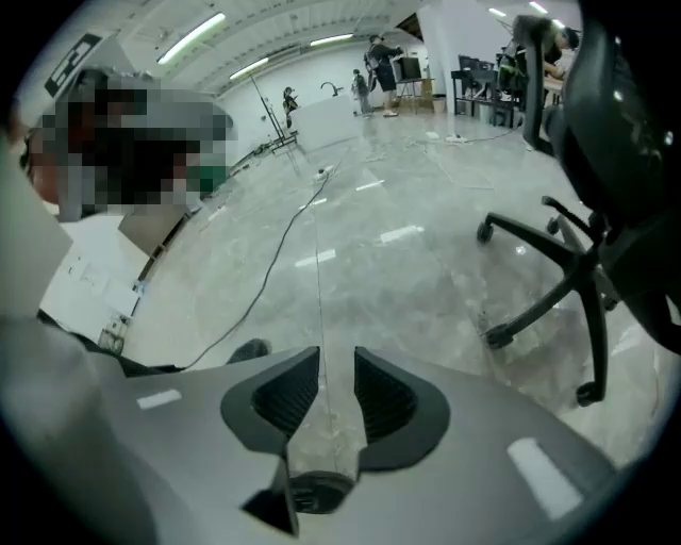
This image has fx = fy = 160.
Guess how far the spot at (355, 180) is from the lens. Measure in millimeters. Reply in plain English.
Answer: From the viewpoint of this photo, the spot at (355, 180) is 954 millimeters away.
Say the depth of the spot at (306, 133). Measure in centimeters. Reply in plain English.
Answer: The z-distance from the camera to the spot at (306, 133) is 167.7 centimeters.
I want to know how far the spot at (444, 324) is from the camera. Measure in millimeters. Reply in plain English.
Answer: The range from the camera to the spot at (444, 324) is 366 millimeters.
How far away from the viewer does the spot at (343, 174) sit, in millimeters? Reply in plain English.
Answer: In this image, the depth of the spot at (343, 174) is roughly 1073 millimeters.
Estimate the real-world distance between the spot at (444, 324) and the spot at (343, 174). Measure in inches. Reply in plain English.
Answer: The segment joining the spot at (444, 324) and the spot at (343, 174) has a length of 44.2 inches.
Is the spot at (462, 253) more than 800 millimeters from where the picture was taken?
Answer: no
